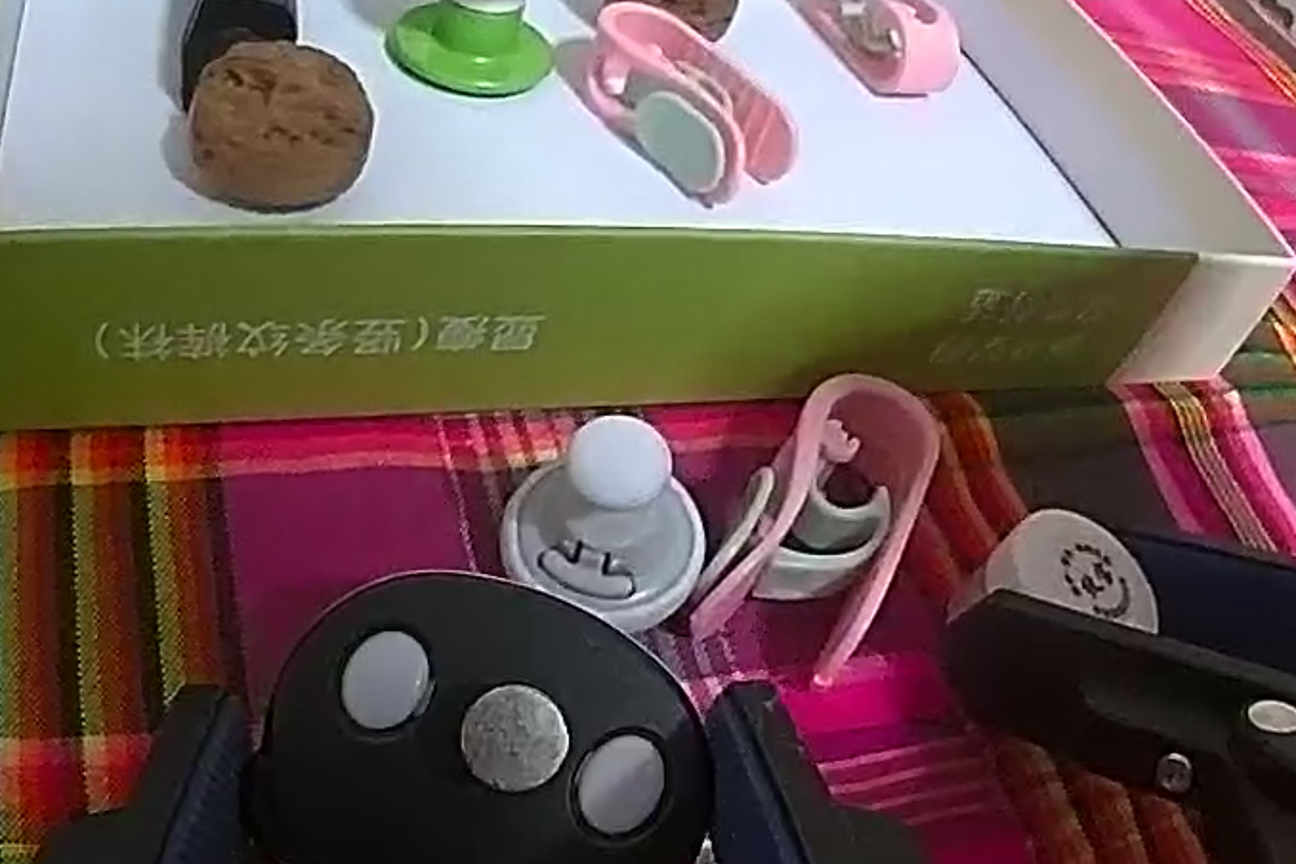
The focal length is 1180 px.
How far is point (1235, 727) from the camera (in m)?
0.11
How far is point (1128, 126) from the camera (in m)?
0.23
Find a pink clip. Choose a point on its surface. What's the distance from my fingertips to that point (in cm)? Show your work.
Where the fingertips would meet: at (473, 719), depth ≈ 13.1 cm
Pink clip: at (661, 84), depth ≈ 21.7 cm
Ahead = object depth − fingertip depth = 21.7 − 13.1 = 8.6 cm
Right of the fingertips ≈ 3.6 cm
Down from the fingertips ≈ -9.7 cm
Straight-line distance = √(ahead² + right² + down²) = √(8.6² + 3.6² + (-9.7)²) = 13.5 cm
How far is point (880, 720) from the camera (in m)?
0.15
